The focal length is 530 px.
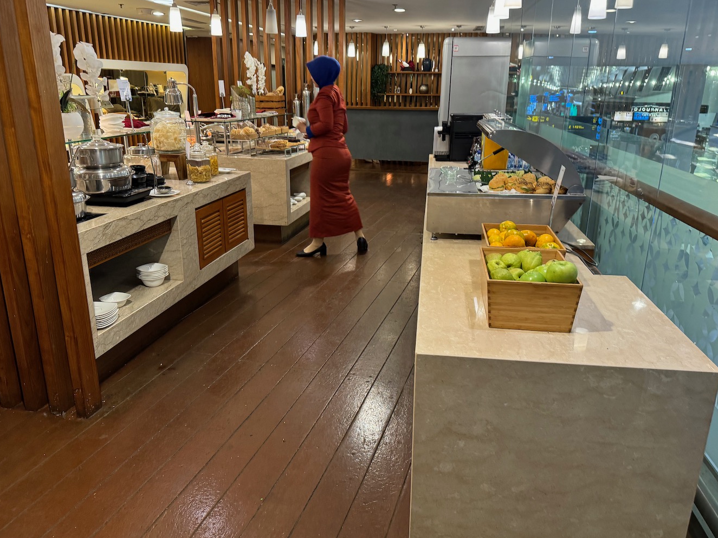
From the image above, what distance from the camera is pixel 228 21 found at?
26.1 ft

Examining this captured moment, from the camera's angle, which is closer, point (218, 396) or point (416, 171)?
point (218, 396)

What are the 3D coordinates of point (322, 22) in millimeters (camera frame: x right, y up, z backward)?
(-516, 3462, -7440)

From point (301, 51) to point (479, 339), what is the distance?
6.94 m

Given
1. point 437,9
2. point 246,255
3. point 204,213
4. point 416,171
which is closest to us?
point 204,213

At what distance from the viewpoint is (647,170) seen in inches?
88.1

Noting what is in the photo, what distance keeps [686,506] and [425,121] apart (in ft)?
31.9

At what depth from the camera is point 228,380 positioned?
2.92 meters

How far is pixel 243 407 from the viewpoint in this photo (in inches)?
105

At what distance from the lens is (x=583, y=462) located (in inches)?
61.4

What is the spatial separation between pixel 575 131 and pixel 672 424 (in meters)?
2.27

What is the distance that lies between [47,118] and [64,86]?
2.16 ft

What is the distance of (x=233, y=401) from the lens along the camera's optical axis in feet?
8.94

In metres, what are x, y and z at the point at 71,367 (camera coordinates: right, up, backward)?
(-1.33, -0.46, -2.51)

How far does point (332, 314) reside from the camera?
380 cm

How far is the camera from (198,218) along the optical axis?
3.57m

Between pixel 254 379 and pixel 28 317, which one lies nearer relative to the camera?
pixel 28 317

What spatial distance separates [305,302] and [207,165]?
1.21 metres

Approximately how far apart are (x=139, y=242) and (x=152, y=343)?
0.70 m

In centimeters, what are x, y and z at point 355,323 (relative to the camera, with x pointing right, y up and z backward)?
(-3, -37, -365)

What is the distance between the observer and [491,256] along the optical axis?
184 centimetres

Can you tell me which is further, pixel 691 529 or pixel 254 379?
pixel 254 379

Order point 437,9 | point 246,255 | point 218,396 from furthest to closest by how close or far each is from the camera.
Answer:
1. point 437,9
2. point 246,255
3. point 218,396
